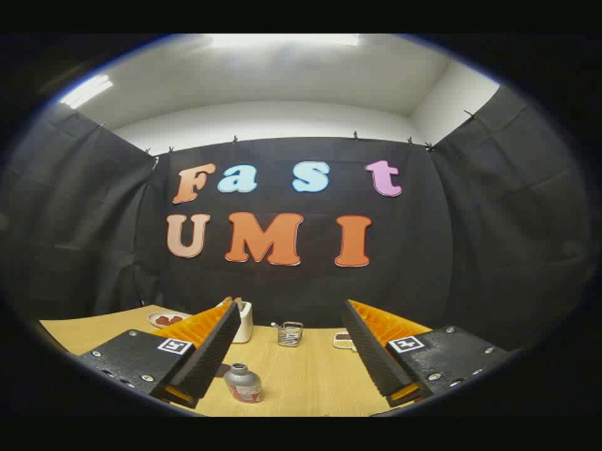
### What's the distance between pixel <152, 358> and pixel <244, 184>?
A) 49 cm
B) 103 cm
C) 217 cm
B

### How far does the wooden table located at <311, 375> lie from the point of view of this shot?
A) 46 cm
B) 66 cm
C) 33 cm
A

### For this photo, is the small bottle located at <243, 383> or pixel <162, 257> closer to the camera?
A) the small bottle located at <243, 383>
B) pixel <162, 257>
A

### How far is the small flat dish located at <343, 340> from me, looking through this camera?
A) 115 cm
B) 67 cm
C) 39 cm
B

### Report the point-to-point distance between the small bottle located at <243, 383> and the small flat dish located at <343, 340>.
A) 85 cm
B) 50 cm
B

